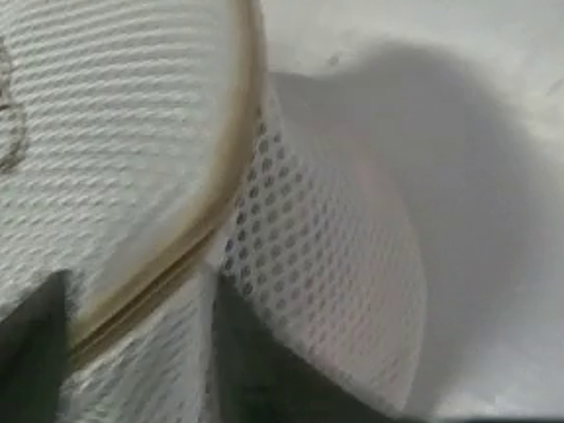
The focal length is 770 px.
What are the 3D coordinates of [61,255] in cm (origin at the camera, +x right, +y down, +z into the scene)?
(-5.1, 1.0, 17.3)

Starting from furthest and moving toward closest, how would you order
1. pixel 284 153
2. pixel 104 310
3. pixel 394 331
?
pixel 394 331
pixel 284 153
pixel 104 310

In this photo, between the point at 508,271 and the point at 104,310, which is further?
the point at 508,271

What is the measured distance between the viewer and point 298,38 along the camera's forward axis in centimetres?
32.2

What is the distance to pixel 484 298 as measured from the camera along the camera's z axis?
0.27 meters

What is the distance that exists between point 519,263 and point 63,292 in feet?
0.60

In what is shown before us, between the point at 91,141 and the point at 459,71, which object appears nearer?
the point at 91,141

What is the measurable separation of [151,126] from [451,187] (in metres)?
0.14

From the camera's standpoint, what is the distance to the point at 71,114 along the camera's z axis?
18.4cm

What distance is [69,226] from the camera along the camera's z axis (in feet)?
0.57

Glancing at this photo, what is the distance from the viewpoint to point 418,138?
291mm

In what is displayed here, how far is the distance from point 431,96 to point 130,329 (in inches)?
6.47

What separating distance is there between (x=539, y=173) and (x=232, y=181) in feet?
0.46

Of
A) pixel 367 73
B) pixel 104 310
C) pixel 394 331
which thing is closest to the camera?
pixel 104 310

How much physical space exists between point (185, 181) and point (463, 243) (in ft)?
0.46

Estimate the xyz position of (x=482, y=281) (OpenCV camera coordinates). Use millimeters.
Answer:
(67, 23, 275)

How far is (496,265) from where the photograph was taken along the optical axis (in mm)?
273

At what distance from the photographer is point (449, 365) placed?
0.28 metres

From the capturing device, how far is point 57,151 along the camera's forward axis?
7.16 inches

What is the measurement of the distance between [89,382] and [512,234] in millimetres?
158

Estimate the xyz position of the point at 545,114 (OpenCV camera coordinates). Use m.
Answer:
(0.086, -0.032, 0.268)

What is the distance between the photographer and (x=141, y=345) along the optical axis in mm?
171
